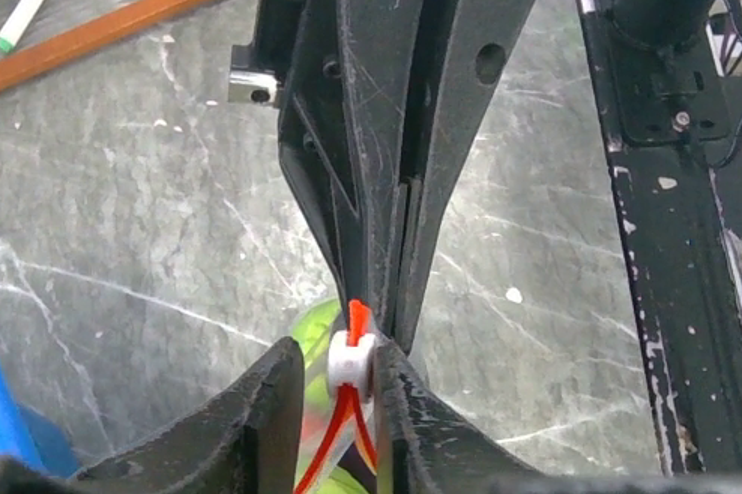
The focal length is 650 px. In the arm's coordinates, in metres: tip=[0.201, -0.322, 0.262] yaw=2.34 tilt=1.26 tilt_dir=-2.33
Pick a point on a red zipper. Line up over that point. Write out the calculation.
Red zipper: pixel (356, 322)
Where the gripper would land: (336, 354)
Error right in the image ≈ 0.004 m
Error up in the image ≈ 0.009 m
Image right, in the arm's axes = (cos(yaw), sin(yaw)) = (cos(2.34), sin(2.34)) = (-0.696, 0.718)
Image up, in the arm's axes = (-sin(yaw), cos(yaw)) = (-0.718, -0.696)
Move = error right × image right + error up × image up = 0.004 × (-0.696, 0.718) + 0.009 × (-0.718, -0.696) = (-0.009, -0.003) m
New position = tip + move = (0.201, -0.322) + (-0.009, -0.003) = (0.192, -0.325) m
Length of the move = √((-0.009)² + (-0.003)²) = 0.009 m
Lined up before moving (within 0.02 m)? 0.009 < 0.02, so yes
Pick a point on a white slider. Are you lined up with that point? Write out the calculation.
White slider: pixel (352, 362)
Where the gripper would land: (336, 354)
Error right in the image ≈ 0.004 m
Error up in the image ≈ -0.003 m
Image right, in the arm's axes = (cos(yaw), sin(yaw)) = (cos(2.34), sin(2.34)) = (-0.696, 0.718)
Image up, in the arm's axes = (-sin(yaw), cos(yaw)) = (-0.718, -0.696)
Move = error right × image right + error up × image up = 0.004 × (-0.696, 0.718) + (-0.003) × (-0.718, -0.696) = (-0.001, 0.005) m
New position = tip + move = (0.201, -0.322) + (-0.001, 0.005) = (0.200, -0.317) m
Length of the move = √((-0.001)² + 0.005²) = 0.005 m
Lined up (within 0.02 m)? 0.005 < 0.02, so yes
